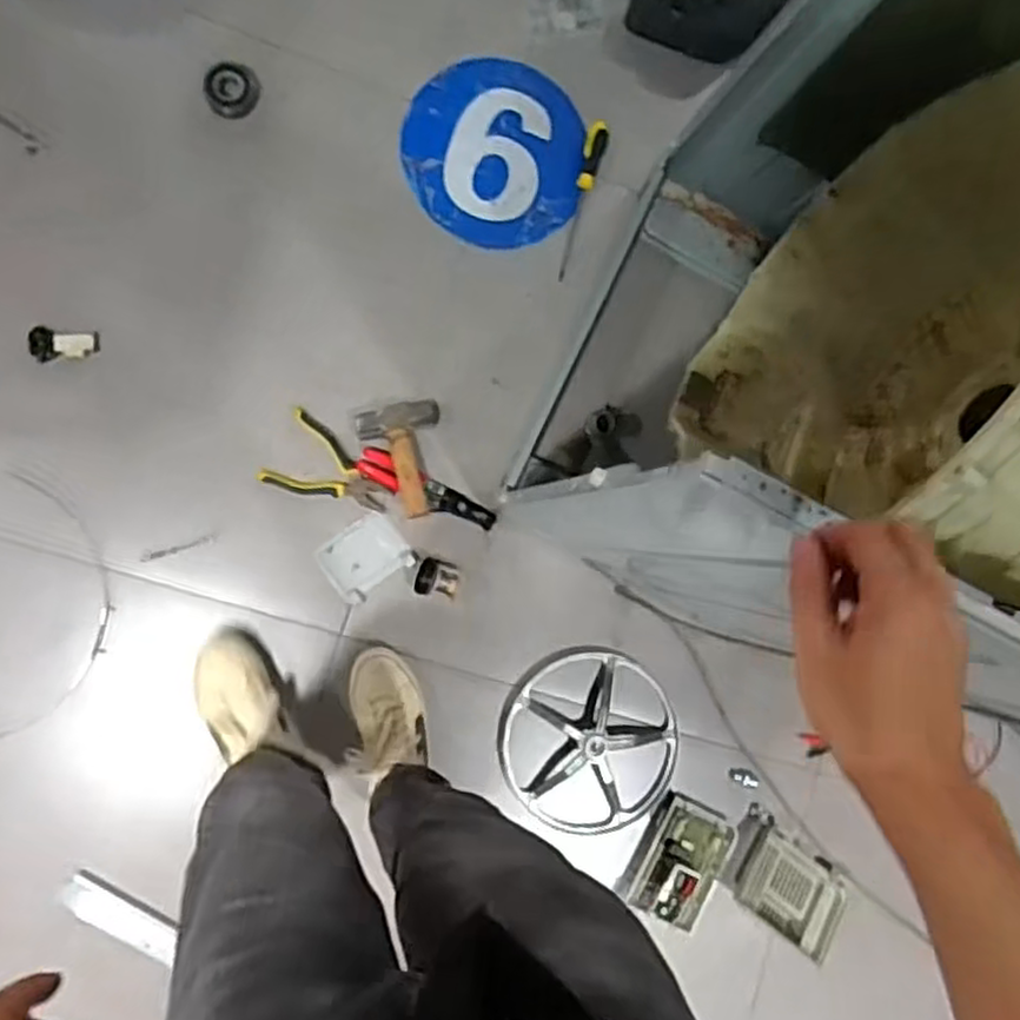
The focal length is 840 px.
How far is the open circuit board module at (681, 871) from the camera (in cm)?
129.6
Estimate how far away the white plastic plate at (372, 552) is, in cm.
123.8
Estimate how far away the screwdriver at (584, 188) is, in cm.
129.3
